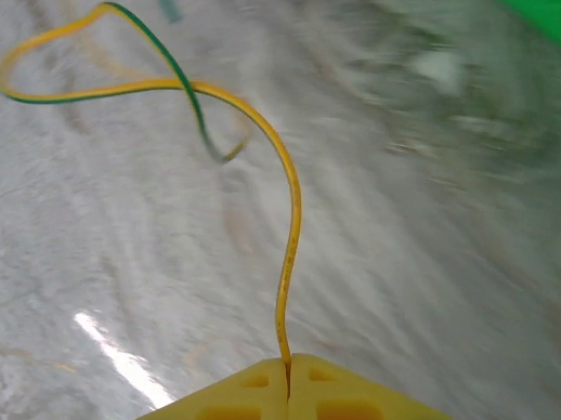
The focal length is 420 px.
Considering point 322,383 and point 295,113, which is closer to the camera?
point 322,383

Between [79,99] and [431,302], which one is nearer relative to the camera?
[431,302]

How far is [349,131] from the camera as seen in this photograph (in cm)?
18.2

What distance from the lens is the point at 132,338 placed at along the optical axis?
0.175 metres

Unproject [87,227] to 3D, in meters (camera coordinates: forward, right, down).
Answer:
(0.187, -0.086, 0.008)

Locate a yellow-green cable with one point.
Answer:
(288, 262)

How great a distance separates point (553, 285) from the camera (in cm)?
16.1

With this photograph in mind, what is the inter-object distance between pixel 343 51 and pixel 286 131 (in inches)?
1.77

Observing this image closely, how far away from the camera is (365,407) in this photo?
0.070 metres

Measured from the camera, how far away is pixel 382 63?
18.7 centimetres

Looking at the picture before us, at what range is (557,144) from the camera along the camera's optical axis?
0.563 feet

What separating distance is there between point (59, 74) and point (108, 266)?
0.098 m

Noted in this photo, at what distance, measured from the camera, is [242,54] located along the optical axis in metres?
0.195

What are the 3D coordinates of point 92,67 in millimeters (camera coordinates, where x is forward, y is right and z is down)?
(202, -89, -68)

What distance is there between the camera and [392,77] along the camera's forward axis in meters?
0.185

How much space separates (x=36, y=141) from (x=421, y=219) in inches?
6.99

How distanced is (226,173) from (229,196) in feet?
0.034

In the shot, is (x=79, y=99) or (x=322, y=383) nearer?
(x=322, y=383)
